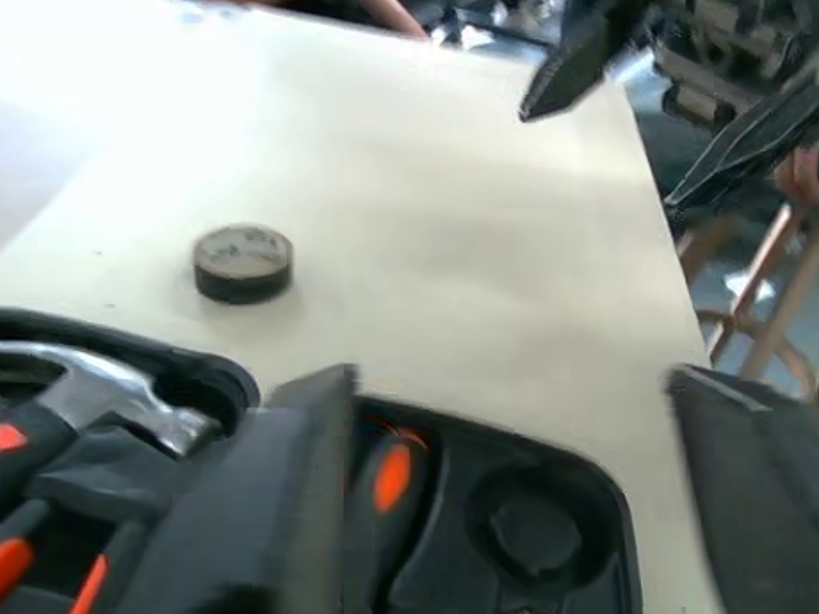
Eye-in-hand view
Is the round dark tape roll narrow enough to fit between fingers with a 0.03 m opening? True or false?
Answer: false
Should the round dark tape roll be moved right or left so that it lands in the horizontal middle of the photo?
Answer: right
